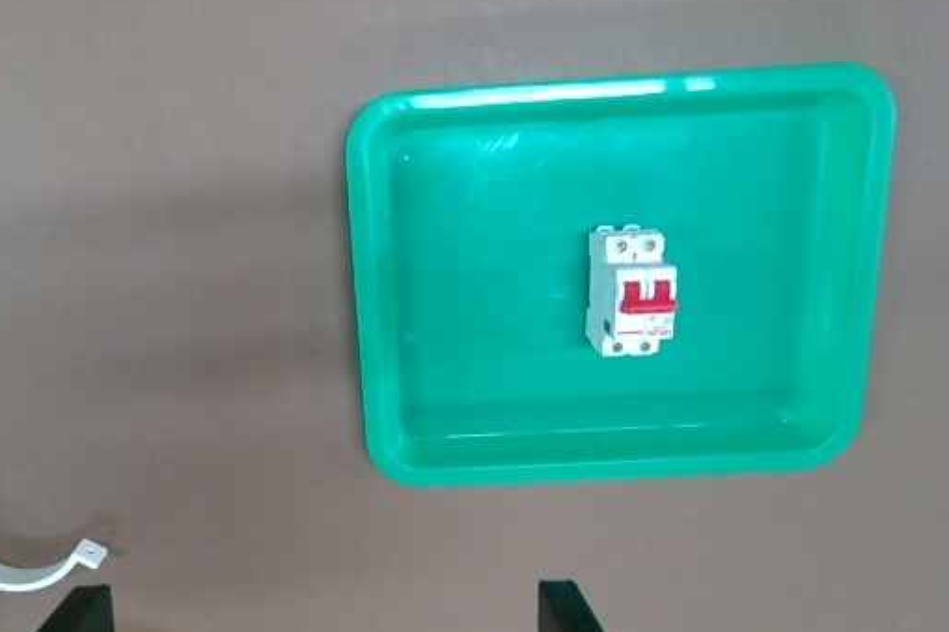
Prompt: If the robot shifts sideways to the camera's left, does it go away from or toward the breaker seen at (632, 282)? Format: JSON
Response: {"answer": "away from"}

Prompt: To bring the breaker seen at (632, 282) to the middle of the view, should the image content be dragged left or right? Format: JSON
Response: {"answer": "left"}

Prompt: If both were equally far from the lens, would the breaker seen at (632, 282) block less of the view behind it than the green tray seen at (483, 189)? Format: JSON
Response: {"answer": "yes"}

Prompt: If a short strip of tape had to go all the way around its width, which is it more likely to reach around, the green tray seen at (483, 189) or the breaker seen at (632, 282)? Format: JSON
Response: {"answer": "the breaker"}

